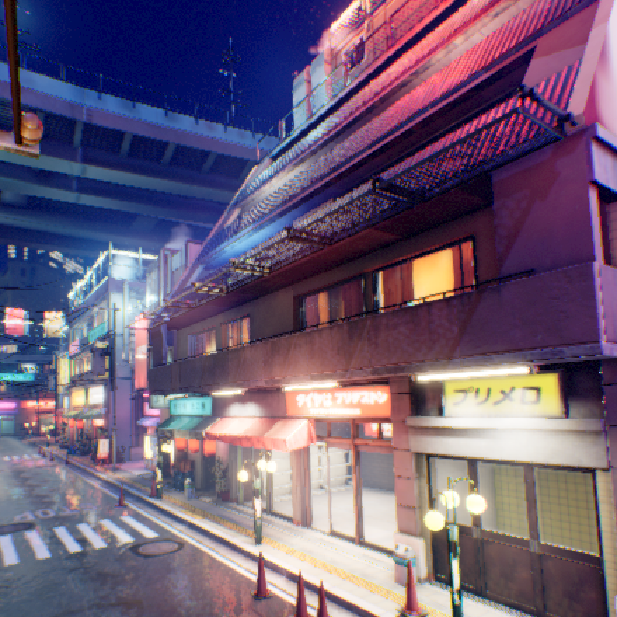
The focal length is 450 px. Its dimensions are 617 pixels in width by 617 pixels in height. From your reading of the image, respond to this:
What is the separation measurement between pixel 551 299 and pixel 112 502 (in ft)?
56.9

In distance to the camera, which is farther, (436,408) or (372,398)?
(372,398)

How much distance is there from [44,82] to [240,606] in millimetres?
36754

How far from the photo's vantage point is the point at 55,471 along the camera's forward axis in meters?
25.7

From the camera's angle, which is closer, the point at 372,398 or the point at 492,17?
the point at 372,398

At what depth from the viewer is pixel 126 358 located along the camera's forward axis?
30.1 m

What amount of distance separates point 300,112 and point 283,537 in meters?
20.0

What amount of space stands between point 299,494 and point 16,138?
1233cm

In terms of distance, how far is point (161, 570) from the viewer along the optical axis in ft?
32.0

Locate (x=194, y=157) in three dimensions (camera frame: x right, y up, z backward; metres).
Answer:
(-9.95, 12.61, -39.35)

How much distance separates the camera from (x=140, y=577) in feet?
30.5

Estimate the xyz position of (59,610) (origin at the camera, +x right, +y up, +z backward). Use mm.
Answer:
(-4832, -5861, -7629)

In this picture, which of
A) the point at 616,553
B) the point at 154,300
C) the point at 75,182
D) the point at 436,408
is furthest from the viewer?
the point at 75,182

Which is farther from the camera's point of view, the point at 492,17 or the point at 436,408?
the point at 492,17

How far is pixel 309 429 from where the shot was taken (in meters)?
12.2

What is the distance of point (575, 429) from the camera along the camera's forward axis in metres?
6.96

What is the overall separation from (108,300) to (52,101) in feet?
48.0

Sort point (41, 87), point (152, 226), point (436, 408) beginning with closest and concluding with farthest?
point (436, 408) → point (41, 87) → point (152, 226)

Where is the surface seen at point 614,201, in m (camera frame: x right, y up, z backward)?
(4.47, 1.51, -7.37)

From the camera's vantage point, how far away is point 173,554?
35.5ft

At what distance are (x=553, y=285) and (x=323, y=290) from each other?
6927 millimetres

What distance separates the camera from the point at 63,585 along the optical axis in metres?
8.79

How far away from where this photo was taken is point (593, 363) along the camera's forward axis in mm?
7107
